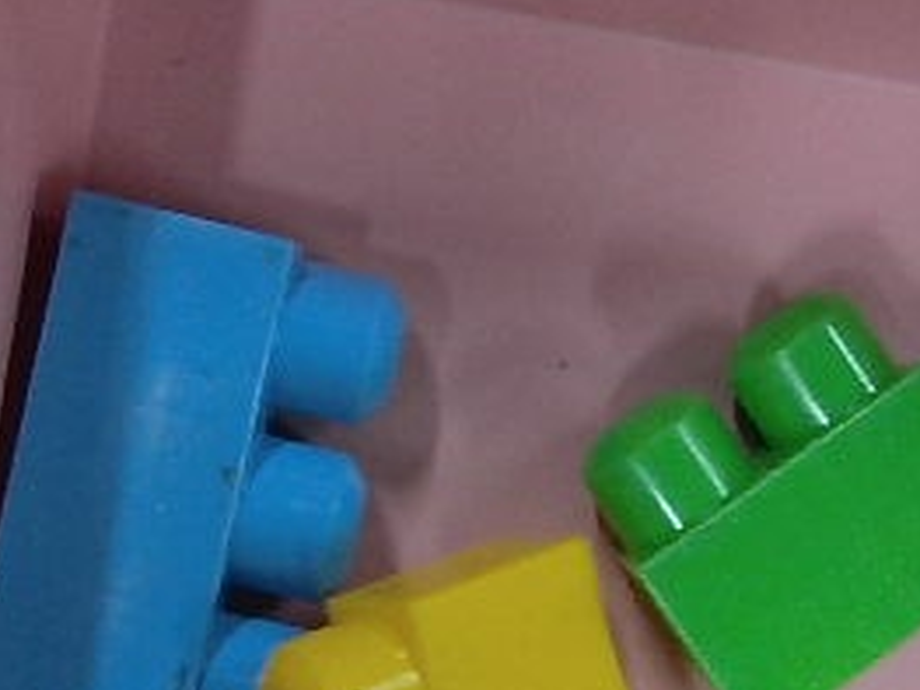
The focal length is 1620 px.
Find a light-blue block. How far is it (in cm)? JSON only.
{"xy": [159, 499], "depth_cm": 27.1}
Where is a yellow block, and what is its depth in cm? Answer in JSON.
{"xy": [460, 684], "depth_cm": 26.5}
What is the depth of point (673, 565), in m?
0.28
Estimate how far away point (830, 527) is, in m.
0.28
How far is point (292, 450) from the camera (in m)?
0.28
